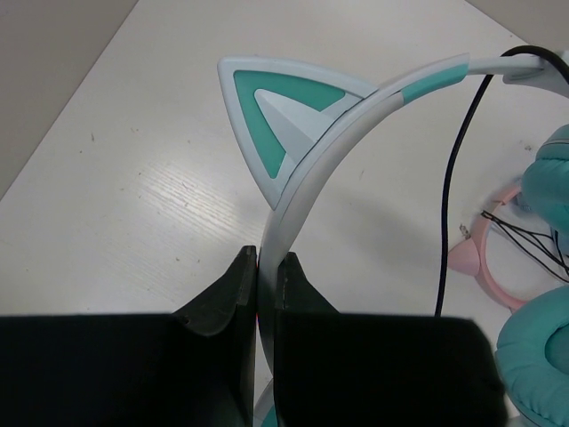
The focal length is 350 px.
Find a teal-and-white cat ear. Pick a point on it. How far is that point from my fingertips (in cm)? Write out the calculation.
Where the fingertips would meet: at (270, 255), depth ≈ 14.9 cm
Teal-and-white cat ear: at (283, 102), depth ≈ 11.8 cm
Forward = object depth − fingertip depth = 11.8 − 14.9 = -3.1 cm
Right of the fingertips ≈ 0.6 cm
Down from the fingertips ≈ -5.5 cm
Distance = √(forward² + right² + down²) = √((-3.1)² + 0.6² + (-5.5)²) = 6.3 cm
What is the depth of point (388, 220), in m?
0.477
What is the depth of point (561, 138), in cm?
13.9
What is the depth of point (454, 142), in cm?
49.9
